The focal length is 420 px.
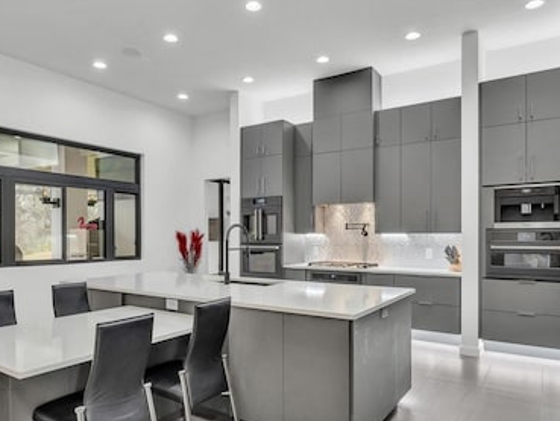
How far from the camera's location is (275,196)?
19.9ft

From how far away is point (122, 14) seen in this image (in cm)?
414

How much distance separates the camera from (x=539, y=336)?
13.9ft

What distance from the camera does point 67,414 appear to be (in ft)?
6.44

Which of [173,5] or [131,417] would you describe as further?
[173,5]

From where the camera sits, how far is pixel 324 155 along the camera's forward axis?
5.79 m

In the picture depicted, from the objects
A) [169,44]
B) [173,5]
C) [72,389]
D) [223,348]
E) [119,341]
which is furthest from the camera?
[169,44]

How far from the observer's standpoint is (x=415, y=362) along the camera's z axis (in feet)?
14.1

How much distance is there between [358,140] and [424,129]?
0.81 meters

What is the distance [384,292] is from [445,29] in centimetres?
304

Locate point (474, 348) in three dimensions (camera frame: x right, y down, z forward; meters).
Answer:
(2.08, 1.49, 4.50)

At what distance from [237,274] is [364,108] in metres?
3.04

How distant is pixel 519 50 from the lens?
16.3ft

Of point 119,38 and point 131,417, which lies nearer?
point 131,417

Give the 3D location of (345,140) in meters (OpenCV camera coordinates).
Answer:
(0.86, -0.92, 5.61)

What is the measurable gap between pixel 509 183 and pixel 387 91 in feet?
6.97

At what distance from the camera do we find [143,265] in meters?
6.75

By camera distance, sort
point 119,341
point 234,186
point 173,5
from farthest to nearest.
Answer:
point 234,186 > point 173,5 > point 119,341

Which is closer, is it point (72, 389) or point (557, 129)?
point (72, 389)

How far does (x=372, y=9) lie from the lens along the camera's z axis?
4066 mm

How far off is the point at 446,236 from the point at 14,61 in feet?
18.9

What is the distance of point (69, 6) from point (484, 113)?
14.3ft

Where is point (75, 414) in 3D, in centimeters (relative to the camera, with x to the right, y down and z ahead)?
(-98, 98, 195)
